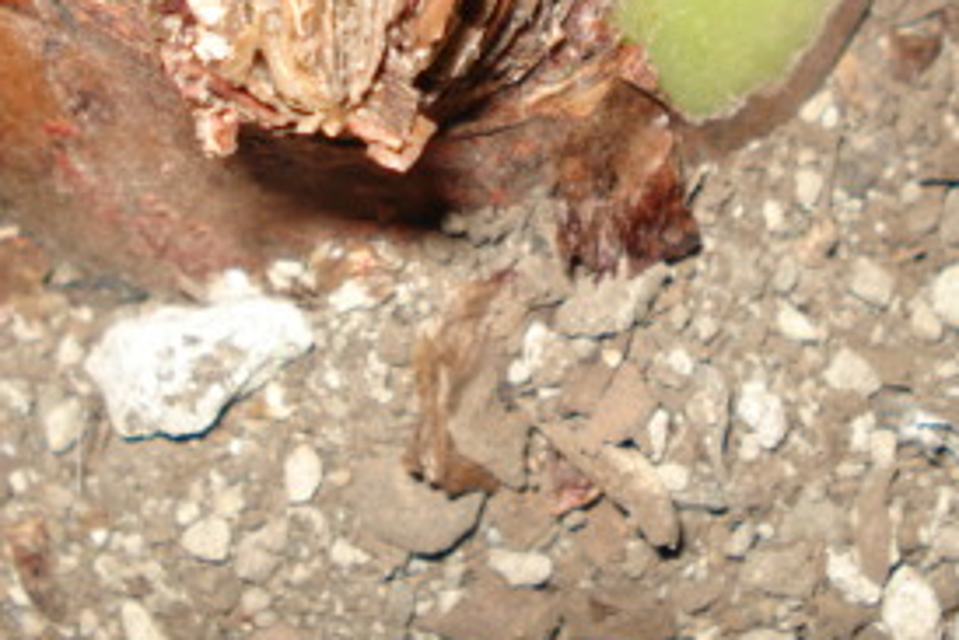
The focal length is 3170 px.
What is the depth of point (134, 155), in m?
0.234
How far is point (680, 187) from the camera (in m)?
0.242
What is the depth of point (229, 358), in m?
0.242
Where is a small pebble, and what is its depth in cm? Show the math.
Position in the image: (190, 361)
Edge pixels: (103, 393), (309, 323)
Apparent size = √((309 - 103)² + (393 - 323)²) = 218 px
True size ≈ 1.7 cm
Distance = focal length × true size / apparent size = 3170 × 1.7 / 218 = 24.7 cm
